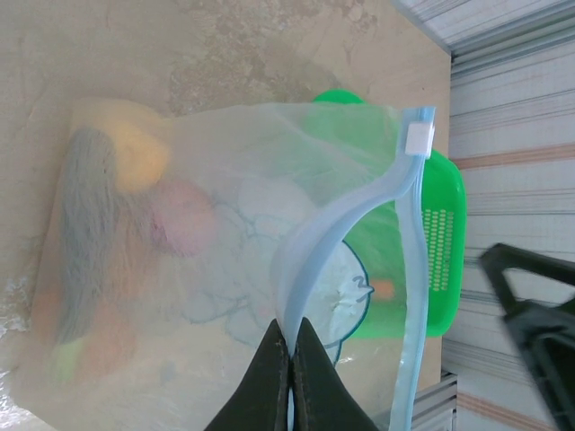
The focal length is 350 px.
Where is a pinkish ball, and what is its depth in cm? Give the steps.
Pixel: (184, 224)
Opposite edges: (184, 181), (184, 256)
Apparent size = 256 - 181 = 75 px
True size ≈ 7.4 cm
Distance from the camera = focal length * true size / apparent size = 350 * 7.4 / 75 = 34.5 cm
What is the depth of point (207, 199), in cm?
36.1
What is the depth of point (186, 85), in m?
0.365
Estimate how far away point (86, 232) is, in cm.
29.7
